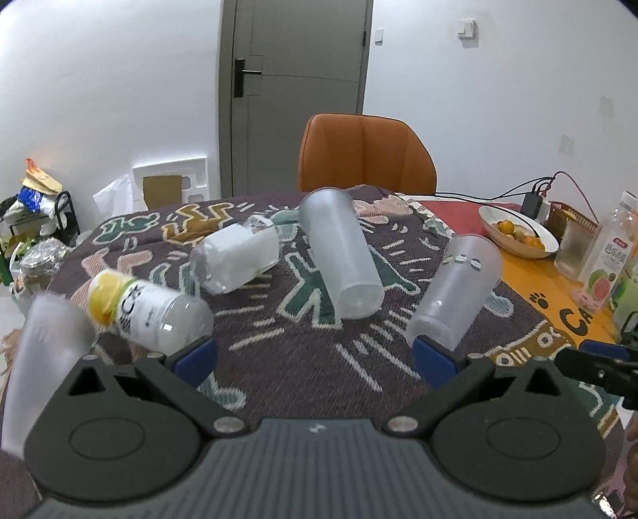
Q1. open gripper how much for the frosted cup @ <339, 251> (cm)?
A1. Best guess: 6.8 centimeters.

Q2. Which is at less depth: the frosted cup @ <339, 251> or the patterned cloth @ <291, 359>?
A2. The patterned cloth.

